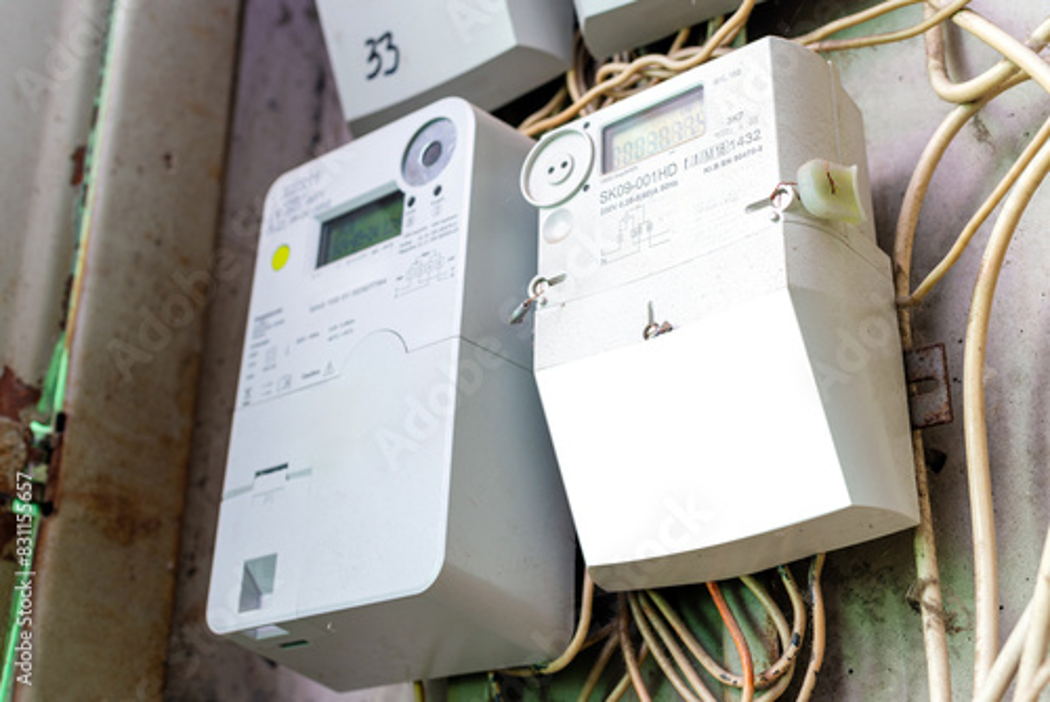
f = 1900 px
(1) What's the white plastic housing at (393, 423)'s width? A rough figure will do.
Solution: Best guess: 11 centimeters.
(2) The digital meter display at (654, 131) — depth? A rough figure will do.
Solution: 67 centimeters, roughly.
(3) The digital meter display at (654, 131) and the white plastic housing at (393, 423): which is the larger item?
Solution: The white plastic housing wins.
